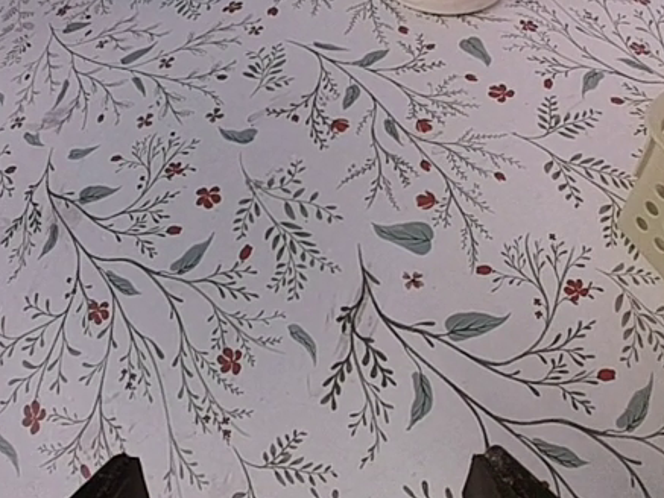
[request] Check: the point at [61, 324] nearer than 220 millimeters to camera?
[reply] no
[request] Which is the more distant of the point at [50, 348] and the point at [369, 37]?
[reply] I'd go with the point at [369, 37].
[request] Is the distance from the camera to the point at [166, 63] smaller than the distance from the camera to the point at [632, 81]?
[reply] no
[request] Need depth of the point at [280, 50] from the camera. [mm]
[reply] It's roughly 364 millimeters from the lens.
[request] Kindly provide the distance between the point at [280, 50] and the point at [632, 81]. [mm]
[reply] Straight line: 260 millimeters.
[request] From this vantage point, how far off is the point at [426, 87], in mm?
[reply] Roughly 328 millimeters.
